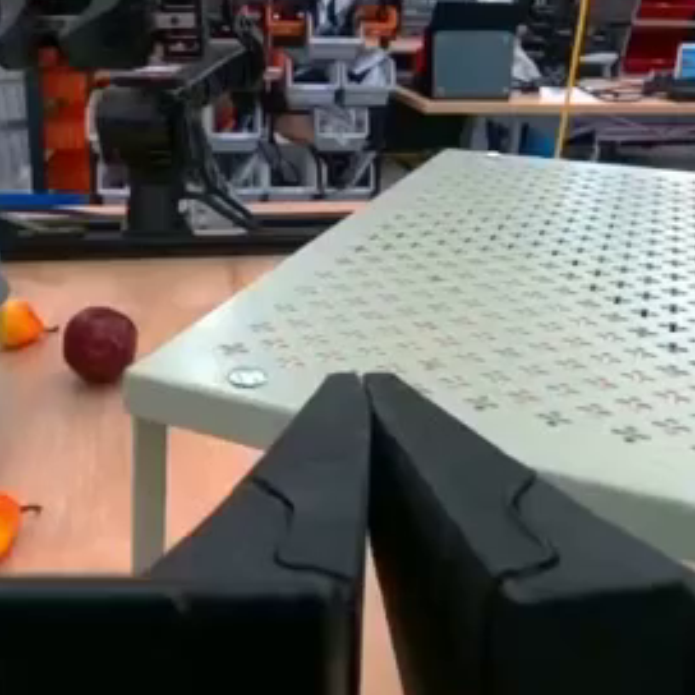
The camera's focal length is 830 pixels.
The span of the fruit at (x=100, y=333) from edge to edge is 4.3 centimetres.
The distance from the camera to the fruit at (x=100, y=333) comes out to 50.0 centimetres.
